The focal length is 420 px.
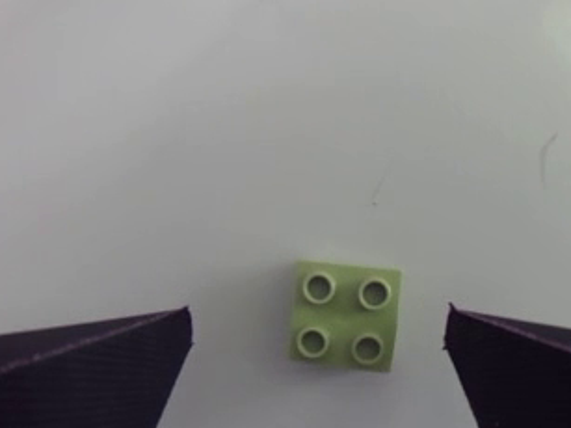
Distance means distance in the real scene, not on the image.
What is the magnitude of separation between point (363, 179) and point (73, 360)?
10.8cm

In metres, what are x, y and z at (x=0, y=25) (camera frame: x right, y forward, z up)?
(-0.180, 0.200, 0.115)

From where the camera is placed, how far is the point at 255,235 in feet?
0.490

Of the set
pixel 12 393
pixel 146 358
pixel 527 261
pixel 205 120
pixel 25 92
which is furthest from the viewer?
pixel 25 92

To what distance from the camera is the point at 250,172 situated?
152mm

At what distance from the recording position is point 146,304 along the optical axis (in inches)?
6.17

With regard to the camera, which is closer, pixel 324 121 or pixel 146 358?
pixel 146 358

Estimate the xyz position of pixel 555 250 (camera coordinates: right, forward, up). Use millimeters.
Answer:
(94, 126, -13)

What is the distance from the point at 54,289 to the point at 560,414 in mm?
188

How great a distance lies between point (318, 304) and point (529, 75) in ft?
0.372

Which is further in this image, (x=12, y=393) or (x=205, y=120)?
(x=205, y=120)

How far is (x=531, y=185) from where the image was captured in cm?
13.0

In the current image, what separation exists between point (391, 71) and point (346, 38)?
0.022 meters

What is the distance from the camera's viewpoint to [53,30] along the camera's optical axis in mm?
185

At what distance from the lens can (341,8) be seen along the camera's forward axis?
0.151m

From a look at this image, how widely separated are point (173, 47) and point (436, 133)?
0.369ft

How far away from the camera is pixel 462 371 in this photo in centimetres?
10.1

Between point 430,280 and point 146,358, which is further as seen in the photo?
point 430,280

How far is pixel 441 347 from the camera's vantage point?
5.19 inches

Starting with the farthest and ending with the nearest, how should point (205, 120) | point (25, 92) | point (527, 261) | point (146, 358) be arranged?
point (25, 92) → point (205, 120) → point (527, 261) → point (146, 358)

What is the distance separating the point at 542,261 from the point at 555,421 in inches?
3.20

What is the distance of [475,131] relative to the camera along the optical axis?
13.6cm

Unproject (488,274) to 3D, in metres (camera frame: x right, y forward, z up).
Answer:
(0.069, 0.131, -0.021)
